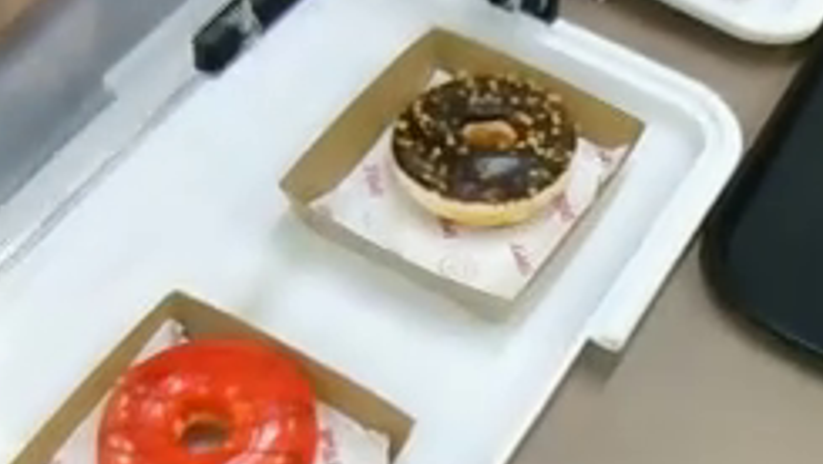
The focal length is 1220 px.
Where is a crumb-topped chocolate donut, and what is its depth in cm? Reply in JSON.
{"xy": [488, 139], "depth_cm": 59.7}
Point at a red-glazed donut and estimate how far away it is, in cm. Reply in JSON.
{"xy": [209, 425], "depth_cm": 49.8}
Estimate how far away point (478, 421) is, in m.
0.538
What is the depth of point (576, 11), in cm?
70.6
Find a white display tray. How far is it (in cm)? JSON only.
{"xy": [189, 213], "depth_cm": 59.2}
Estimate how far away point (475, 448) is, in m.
0.527
